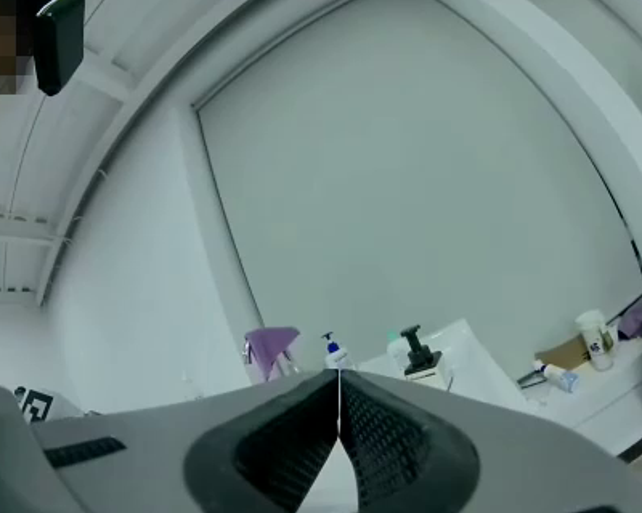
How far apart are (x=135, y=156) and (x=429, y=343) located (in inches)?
76.60

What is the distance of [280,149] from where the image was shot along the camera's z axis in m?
1.073

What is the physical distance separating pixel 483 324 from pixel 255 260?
0.957 metres

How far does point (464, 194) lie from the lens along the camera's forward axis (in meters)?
0.754

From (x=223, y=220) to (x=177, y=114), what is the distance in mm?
734

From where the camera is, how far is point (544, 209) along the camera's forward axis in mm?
636

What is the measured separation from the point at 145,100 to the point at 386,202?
1.708 m

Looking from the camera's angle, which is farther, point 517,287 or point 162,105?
point 162,105

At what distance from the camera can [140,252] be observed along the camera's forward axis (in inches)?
47.93

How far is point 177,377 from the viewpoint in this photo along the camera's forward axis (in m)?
1.047

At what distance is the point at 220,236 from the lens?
1109 mm

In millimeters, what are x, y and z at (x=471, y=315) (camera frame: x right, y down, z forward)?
(512, 205, 729)

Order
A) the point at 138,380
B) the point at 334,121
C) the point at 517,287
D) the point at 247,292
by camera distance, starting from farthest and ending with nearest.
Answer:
1. the point at 138,380
2. the point at 247,292
3. the point at 334,121
4. the point at 517,287

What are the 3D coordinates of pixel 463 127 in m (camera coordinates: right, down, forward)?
(0.530, -0.493, 0.758)

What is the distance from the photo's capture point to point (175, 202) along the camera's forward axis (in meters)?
1.097

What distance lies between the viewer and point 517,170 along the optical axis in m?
0.677

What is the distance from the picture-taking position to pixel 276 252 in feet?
3.435

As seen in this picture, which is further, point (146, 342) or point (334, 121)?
point (146, 342)

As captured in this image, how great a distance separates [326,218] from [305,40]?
41.35 inches

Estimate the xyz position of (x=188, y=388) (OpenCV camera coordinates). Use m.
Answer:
(-0.470, 0.461, 0.746)

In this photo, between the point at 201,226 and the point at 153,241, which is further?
the point at 153,241

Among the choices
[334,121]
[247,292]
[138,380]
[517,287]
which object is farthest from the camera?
[138,380]

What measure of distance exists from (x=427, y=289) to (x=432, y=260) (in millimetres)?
103
